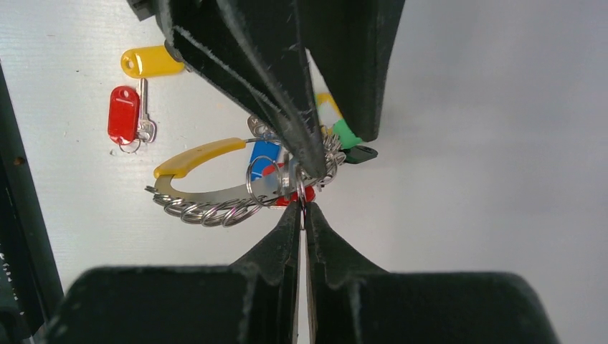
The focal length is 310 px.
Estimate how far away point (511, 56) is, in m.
0.268
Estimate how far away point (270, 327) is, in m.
0.045
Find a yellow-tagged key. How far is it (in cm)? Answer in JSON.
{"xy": [146, 62], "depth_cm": 23.9}
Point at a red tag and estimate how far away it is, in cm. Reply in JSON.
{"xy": [123, 117], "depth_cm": 25.2}
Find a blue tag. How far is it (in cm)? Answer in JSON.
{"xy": [264, 148], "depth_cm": 26.7}
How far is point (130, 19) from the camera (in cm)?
23.2
